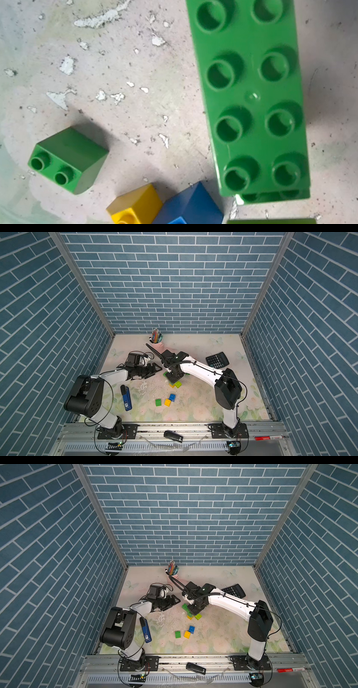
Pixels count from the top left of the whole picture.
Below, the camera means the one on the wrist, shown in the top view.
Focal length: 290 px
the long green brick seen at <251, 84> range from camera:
86 millimeters.
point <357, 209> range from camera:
181 millimeters.
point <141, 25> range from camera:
199 millimeters.
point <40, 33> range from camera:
224 millimeters.
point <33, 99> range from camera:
240 millimeters.
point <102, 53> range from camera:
213 millimeters.
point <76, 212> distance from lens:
257 millimeters.
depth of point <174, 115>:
209 millimeters.
